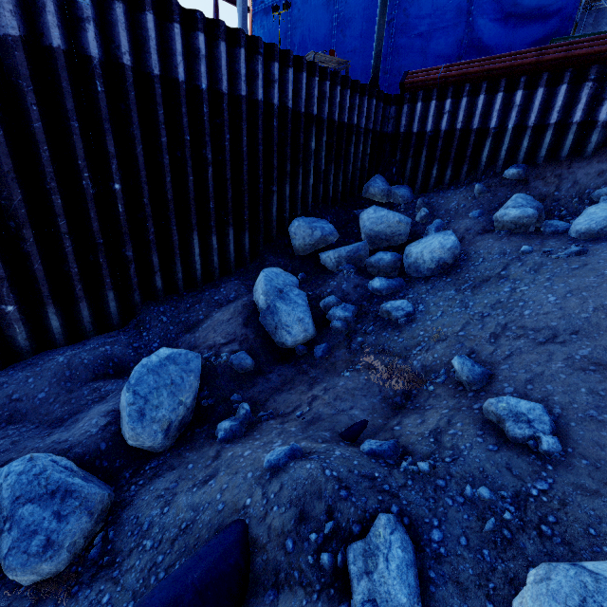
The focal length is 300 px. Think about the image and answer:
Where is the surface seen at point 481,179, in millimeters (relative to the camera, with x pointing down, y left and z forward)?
(-3983, -5722, 9766)

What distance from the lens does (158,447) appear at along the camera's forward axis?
430cm

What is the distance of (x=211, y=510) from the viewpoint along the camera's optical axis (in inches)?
130

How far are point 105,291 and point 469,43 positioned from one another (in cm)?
1837

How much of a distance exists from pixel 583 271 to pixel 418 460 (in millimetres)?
4351

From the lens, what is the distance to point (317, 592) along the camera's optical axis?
2367mm

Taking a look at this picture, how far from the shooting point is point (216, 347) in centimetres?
580

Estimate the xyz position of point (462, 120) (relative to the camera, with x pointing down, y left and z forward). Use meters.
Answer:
(-5.91, -5.14, 9.82)

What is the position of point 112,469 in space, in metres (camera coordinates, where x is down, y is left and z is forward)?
(2.33, 2.69, 4.27)

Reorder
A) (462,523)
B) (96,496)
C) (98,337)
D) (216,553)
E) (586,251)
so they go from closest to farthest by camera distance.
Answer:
(462,523) → (216,553) → (96,496) → (586,251) → (98,337)

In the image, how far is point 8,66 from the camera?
177 inches

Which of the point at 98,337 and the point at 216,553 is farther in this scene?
the point at 98,337

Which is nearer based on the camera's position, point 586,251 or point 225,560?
point 225,560

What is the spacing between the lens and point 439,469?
2.92 meters

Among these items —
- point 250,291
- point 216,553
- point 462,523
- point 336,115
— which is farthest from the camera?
point 336,115

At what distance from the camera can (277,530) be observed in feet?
8.94

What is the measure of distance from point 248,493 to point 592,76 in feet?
39.0

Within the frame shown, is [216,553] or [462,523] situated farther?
[216,553]

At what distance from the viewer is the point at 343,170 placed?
10641mm

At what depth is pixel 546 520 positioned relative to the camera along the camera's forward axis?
2412 millimetres

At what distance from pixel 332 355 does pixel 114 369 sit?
4.22 m

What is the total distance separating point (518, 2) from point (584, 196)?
35.4 ft

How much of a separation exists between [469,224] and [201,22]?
7.64 meters
